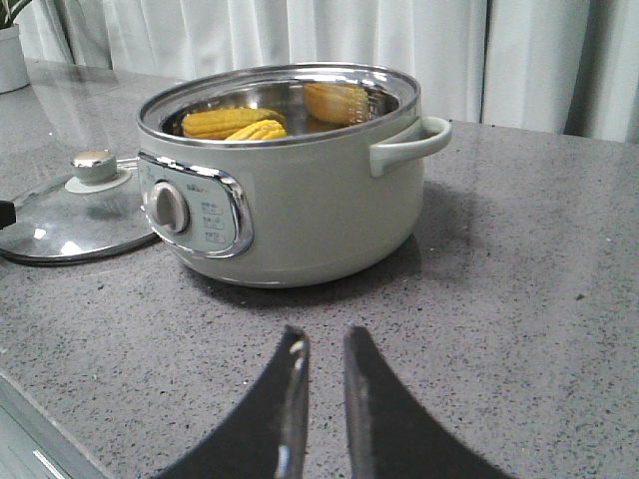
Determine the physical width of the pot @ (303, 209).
about 22.5 centimetres
